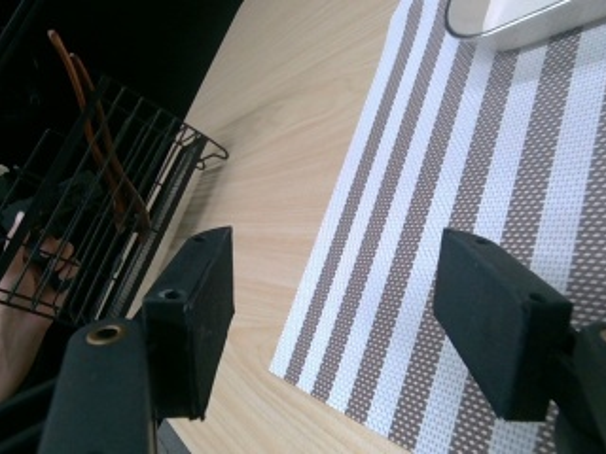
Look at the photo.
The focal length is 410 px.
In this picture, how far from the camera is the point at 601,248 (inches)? 4.5 inches
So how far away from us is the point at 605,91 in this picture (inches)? 5.2 inches
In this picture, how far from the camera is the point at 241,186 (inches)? 13.7 inches
